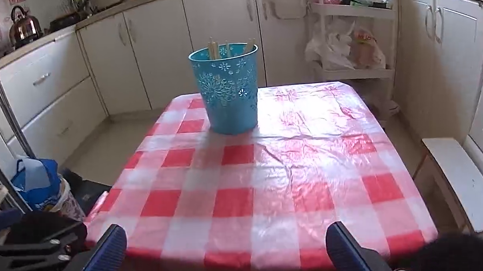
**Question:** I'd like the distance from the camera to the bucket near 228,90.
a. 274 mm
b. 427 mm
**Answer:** b

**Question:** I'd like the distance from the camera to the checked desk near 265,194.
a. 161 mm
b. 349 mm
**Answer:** b

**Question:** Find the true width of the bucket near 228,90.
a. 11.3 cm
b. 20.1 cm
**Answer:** a

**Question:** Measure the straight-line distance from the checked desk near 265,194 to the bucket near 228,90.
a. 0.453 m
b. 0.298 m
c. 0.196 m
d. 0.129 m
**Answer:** c

